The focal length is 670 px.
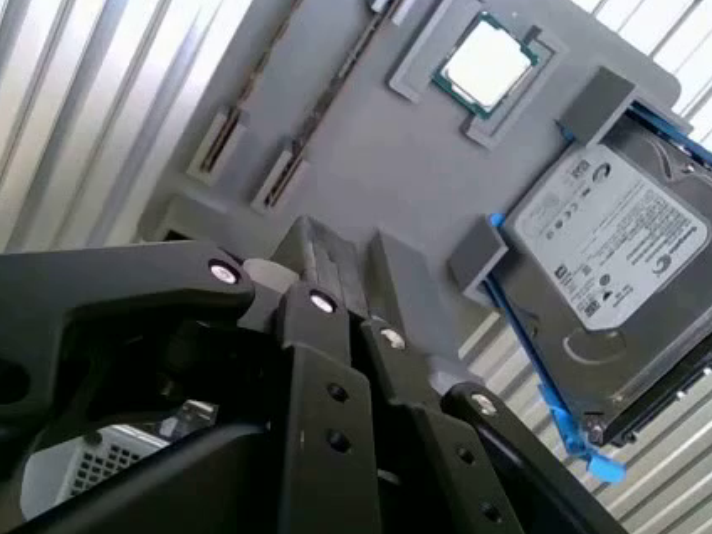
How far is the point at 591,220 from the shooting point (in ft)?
1.011

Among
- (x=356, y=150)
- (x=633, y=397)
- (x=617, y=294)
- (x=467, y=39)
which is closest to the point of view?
(x=633, y=397)

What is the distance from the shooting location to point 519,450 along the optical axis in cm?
10.7

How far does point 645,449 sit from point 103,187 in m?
0.402

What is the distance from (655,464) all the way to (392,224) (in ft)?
0.923

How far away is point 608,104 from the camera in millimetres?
317

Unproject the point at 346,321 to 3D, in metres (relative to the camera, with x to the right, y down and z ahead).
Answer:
(-0.002, 0.010, 0.118)

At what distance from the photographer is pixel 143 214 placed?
0.357 metres

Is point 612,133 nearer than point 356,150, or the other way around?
point 612,133

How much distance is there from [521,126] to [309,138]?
10.9 cm

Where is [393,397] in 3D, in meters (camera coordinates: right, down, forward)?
(0.006, 0.020, 0.104)

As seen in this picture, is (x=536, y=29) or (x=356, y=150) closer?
(x=536, y=29)

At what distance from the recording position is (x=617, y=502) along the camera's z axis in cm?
50.5

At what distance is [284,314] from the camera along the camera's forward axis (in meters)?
0.110

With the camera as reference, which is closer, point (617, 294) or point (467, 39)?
point (617, 294)

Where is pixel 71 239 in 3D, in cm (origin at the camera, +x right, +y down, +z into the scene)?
(-16.1, -1.6, 36.2)

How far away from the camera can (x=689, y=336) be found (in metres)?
0.243

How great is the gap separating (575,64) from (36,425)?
32.5cm

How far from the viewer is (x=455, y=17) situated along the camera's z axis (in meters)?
0.311

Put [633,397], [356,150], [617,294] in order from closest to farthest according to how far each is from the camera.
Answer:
[633,397], [617,294], [356,150]

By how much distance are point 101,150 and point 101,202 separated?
30 millimetres

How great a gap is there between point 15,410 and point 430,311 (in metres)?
0.271

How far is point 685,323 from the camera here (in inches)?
9.66
